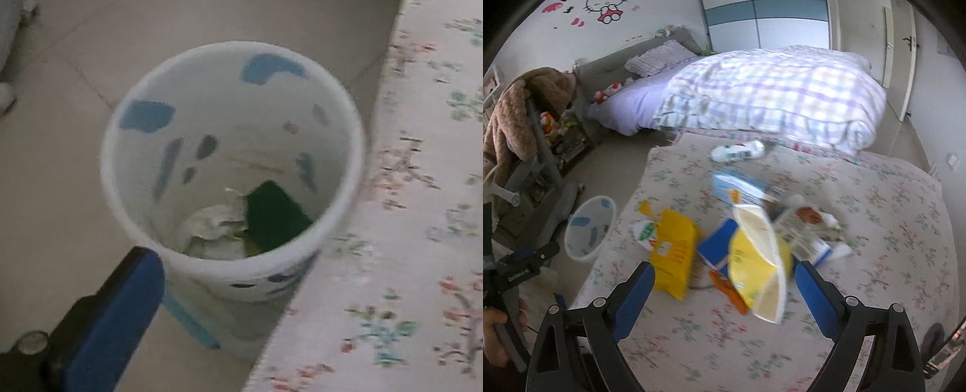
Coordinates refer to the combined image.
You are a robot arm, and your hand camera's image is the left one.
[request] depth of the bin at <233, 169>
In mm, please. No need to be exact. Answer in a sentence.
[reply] It's roughly 451 mm from the lens.
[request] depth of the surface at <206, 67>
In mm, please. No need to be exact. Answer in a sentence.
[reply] It's roughly 333 mm from the lens.
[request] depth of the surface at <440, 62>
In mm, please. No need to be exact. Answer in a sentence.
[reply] It's roughly 279 mm from the lens.
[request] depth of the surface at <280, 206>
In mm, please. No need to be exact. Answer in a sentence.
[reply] It's roughly 422 mm from the lens.
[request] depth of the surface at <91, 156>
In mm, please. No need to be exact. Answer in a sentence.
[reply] It's roughly 684 mm from the lens.
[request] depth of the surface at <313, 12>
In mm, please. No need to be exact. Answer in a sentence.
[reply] It's roughly 774 mm from the lens.
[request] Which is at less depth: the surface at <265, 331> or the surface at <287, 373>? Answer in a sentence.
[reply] The surface at <287, 373> is closer.
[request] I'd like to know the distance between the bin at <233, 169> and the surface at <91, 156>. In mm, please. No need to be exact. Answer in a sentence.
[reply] It comes to 342 mm.
